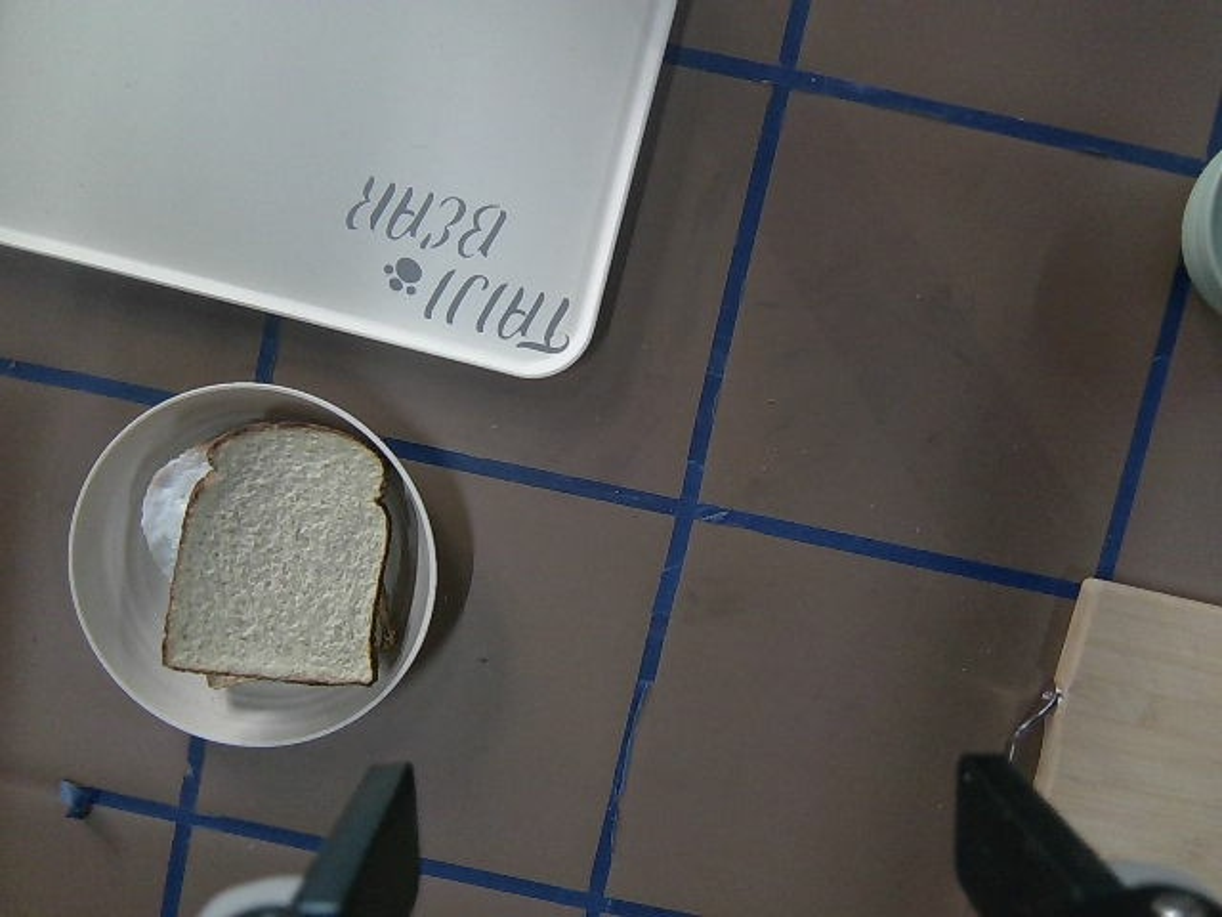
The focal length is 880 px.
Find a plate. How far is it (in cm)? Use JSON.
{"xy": [121, 587], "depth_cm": 49.3}
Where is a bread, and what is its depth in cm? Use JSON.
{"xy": [287, 526], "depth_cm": 46.4}
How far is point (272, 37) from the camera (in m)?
0.473
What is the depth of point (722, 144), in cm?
47.6
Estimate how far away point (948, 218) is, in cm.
47.8
